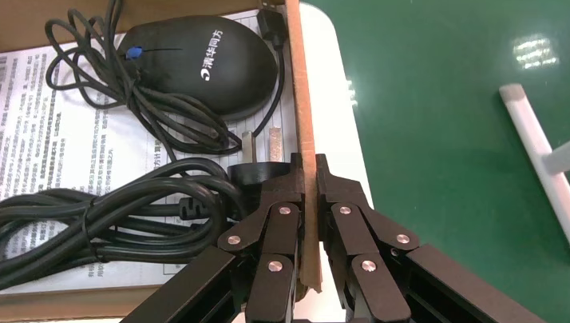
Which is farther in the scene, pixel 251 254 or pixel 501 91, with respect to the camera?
pixel 501 91

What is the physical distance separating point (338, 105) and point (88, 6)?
0.702 feet

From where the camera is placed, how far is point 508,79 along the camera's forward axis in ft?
3.280

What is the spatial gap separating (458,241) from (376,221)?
921 mm

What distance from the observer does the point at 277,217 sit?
0.112 meters

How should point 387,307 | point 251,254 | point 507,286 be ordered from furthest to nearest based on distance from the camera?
1. point 507,286
2. point 251,254
3. point 387,307

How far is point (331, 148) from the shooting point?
31.2 centimetres

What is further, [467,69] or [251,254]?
[467,69]

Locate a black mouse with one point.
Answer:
(198, 62)

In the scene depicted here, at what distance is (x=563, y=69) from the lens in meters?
0.989

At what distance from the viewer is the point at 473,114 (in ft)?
3.227

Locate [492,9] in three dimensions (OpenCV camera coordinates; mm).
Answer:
(645, -472, 1061)

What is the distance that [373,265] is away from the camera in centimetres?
8.8

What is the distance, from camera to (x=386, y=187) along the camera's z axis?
0.958m

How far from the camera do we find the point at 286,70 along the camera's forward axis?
225 mm

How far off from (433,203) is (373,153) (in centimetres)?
21.0

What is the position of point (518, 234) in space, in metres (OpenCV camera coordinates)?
(0.608, 0.190, 0.889)
